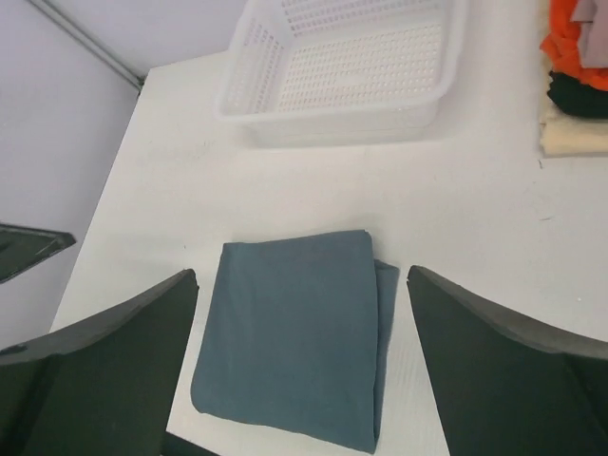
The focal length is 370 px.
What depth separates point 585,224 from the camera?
383 mm

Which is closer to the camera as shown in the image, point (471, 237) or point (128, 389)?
point (128, 389)

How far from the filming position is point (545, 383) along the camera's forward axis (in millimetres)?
65

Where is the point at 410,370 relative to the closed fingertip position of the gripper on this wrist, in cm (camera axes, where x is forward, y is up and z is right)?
(26.0, -14.0, 12.0)

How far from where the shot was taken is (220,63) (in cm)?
77.2

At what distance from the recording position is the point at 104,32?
83.7cm

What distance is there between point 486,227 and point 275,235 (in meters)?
0.288

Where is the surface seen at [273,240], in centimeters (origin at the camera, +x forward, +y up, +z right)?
(53.8, -1.5, -4.6)

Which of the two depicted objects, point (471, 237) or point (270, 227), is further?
point (270, 227)

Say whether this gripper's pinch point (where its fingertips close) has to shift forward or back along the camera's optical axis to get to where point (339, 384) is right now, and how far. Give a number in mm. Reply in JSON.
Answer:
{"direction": "forward", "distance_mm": 279}

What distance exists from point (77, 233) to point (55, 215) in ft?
0.207

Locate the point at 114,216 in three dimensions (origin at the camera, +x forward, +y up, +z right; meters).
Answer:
(0.726, 0.028, -0.378)

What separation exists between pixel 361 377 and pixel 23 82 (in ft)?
2.730

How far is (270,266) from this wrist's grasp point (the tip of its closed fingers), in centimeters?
37.7

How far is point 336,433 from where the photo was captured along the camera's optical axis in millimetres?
412

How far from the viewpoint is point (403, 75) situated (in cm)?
56.9

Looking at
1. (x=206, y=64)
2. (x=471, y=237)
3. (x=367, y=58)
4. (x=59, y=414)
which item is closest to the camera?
(x=59, y=414)

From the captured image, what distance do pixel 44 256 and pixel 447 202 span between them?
1.389 ft

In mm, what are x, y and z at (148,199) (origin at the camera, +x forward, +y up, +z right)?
(704, 58, -299)

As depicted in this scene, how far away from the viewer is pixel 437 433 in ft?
1.242

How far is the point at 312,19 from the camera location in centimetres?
65.4

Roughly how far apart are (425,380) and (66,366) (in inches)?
15.78

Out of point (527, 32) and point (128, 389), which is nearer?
point (128, 389)

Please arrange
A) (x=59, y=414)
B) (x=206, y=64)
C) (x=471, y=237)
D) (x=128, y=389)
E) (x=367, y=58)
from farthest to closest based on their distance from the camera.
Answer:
1. (x=206, y=64)
2. (x=367, y=58)
3. (x=471, y=237)
4. (x=128, y=389)
5. (x=59, y=414)

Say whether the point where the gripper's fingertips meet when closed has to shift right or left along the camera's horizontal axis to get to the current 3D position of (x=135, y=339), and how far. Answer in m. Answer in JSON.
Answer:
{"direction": "left", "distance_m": 0.043}

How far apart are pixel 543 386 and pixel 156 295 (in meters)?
0.099

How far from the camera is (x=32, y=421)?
6.1 centimetres
